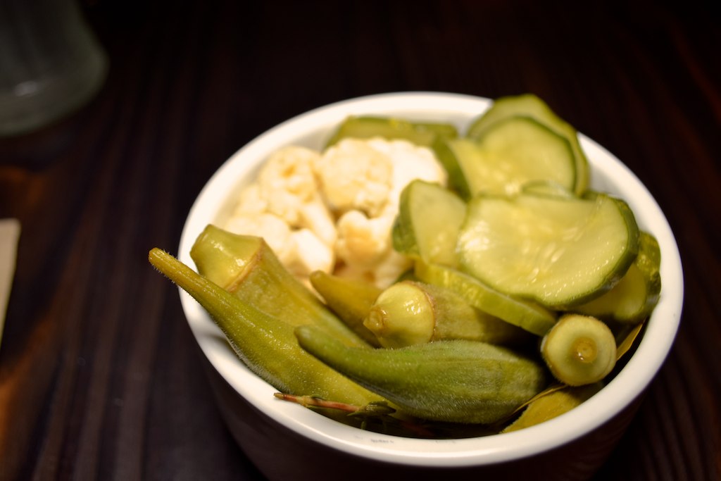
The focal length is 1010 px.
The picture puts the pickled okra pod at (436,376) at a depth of 22.5 centimetres.
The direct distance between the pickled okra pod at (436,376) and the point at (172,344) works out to 11.0 centimetres.
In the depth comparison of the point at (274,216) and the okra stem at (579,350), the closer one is the okra stem at (579,350).
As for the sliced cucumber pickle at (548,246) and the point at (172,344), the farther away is the point at (172,344).
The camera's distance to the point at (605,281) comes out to 22.9 centimetres.
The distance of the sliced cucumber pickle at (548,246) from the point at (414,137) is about 7.3 centimetres.
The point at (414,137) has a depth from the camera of 30.7 centimetres.
